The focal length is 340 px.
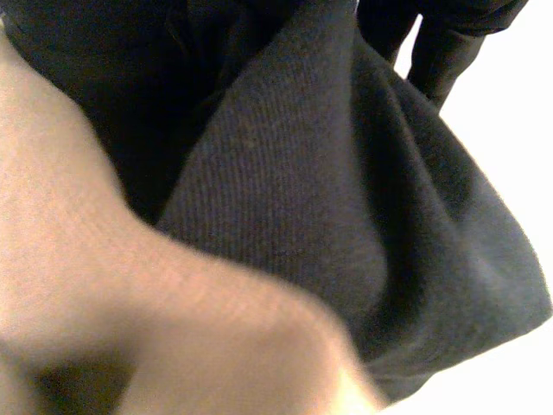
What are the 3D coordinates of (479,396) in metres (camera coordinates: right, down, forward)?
(0.263, 0.246, 0.432)

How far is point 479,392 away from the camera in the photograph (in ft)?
1.419

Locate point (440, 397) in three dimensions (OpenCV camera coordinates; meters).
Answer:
(0.215, 0.249, 0.435)

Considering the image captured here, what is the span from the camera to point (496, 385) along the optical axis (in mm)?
432

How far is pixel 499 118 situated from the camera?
0.520 metres

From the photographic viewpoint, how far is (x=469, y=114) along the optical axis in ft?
1.727

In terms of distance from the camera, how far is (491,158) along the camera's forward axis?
506mm

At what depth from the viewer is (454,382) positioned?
1.437 ft

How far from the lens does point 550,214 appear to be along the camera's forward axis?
47.7cm

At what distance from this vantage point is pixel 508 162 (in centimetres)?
50.2

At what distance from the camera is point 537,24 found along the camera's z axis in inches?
21.80

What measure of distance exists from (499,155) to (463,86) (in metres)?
0.124

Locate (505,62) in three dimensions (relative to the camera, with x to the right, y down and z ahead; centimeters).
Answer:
(37.3, -22.9, 54.2)
